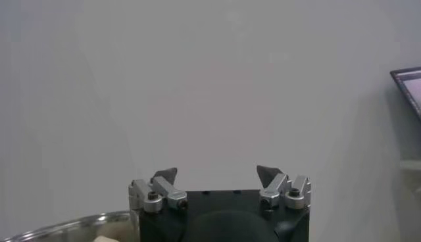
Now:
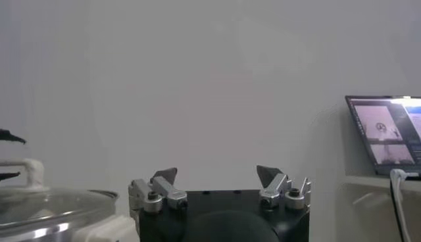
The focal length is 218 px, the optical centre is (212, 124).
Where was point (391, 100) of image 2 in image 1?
out of view
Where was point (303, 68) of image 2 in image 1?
[336, 48]
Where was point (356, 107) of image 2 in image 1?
[405, 82]
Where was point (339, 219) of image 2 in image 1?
[399, 210]
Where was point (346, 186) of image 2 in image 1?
[403, 172]
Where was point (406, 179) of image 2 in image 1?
out of view
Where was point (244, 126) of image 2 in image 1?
[279, 121]
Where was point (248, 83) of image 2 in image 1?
[278, 75]
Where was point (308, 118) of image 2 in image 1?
[349, 103]
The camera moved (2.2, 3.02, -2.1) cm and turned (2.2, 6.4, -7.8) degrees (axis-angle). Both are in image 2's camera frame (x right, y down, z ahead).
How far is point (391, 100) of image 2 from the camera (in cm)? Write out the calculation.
Same point in image 1: out of view, so can't triangulate
Depth by eye: about 66.3 cm
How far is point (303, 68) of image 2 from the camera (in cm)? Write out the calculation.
Same point in image 1: (336, 48)
Lens distortion: small
Corrected for the turn = (336, 48) rotated by (-2.2, -6.4, 7.8) degrees = (312, 76)
Parallax in x = 312 - 303 = 9 px, too small to triangulate
Depth by eye: about 68.5 cm
